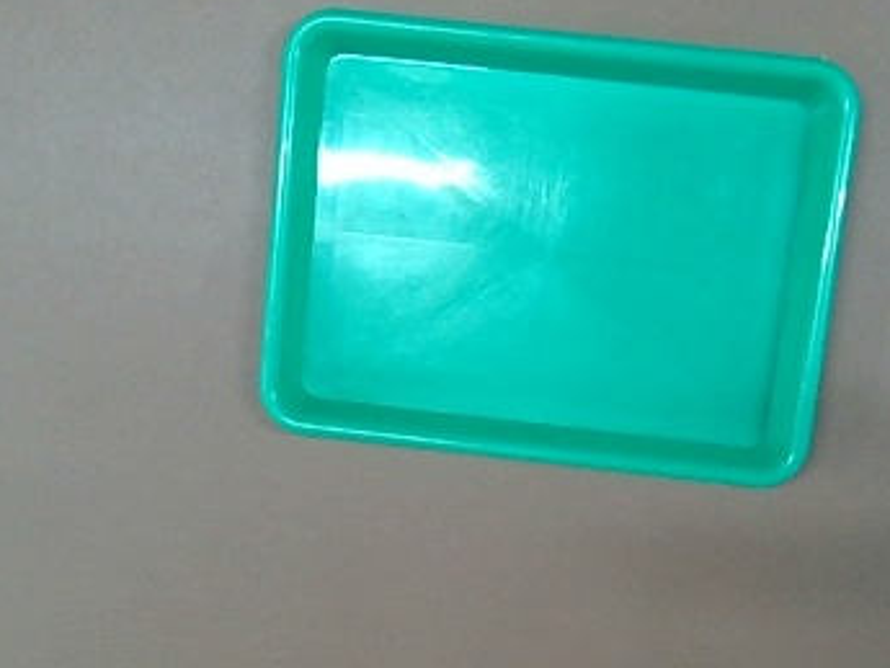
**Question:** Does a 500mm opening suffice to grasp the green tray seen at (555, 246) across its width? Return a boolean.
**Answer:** true

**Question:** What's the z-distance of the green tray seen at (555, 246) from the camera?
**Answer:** about 24.3in

